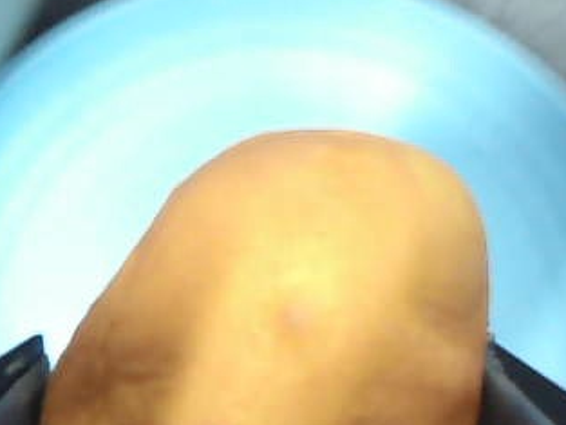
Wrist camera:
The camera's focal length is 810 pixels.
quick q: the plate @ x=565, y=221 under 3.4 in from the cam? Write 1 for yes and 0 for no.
0
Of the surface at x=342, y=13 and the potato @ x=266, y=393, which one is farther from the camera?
surface at x=342, y=13
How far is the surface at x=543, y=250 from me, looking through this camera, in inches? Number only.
8.7
